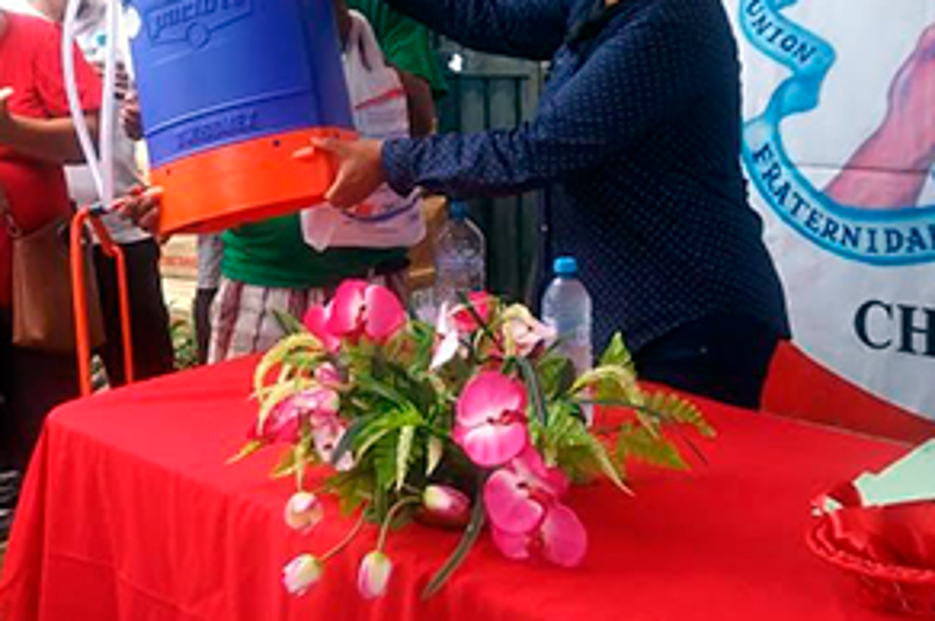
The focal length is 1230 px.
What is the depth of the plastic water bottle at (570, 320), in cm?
178.8
